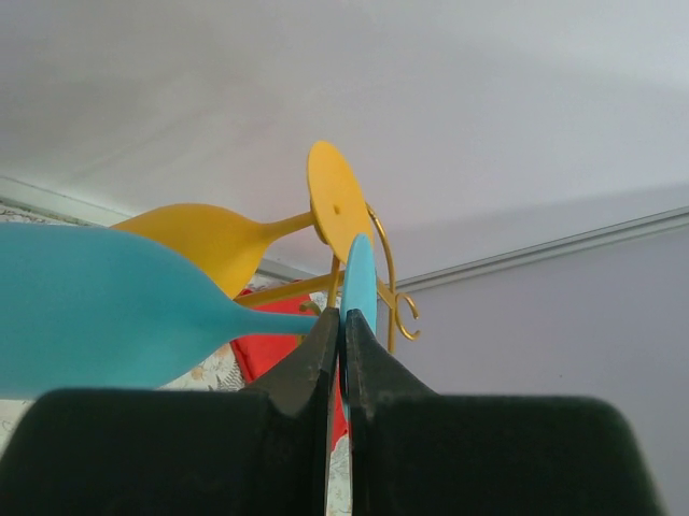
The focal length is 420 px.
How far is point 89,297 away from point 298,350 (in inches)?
2.95

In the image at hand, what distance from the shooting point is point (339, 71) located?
0.327 metres

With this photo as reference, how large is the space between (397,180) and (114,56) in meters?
0.324

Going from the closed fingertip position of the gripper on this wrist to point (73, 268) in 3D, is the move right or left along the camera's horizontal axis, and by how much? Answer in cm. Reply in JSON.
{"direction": "left", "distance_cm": 8.2}

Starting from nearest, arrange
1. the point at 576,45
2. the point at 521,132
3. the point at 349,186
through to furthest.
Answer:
1. the point at 349,186
2. the point at 576,45
3. the point at 521,132

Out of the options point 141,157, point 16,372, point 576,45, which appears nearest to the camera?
point 16,372

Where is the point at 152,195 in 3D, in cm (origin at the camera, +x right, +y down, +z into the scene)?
(-22.4, -7.9, 47.9)

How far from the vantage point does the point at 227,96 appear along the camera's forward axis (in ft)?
1.111

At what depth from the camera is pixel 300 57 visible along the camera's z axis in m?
0.308

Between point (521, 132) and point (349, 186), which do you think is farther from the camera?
point (521, 132)

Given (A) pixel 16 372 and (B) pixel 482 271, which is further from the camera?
(B) pixel 482 271

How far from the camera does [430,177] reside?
0.522m

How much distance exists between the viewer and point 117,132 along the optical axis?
36.4cm

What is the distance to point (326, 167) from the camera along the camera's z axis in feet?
0.734

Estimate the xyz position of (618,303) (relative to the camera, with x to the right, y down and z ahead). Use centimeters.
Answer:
(53.0, 7.8, 80.8)

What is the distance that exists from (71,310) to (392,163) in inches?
15.63

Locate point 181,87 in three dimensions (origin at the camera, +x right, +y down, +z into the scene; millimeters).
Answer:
(-129, -137, 322)

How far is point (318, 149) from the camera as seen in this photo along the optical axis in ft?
0.716

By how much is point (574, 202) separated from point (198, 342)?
27.08 inches

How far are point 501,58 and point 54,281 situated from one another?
0.346 meters

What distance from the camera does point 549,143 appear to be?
480 mm

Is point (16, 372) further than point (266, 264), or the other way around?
point (266, 264)

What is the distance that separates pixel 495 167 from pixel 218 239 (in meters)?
0.388

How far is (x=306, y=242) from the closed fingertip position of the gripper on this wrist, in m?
0.551

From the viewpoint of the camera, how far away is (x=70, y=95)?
31.7 cm

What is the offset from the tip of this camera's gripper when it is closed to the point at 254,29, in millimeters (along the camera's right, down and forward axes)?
(-59, -177, 131)

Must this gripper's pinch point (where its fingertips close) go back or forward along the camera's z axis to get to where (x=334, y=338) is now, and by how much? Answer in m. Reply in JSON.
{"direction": "back", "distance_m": 0.036}
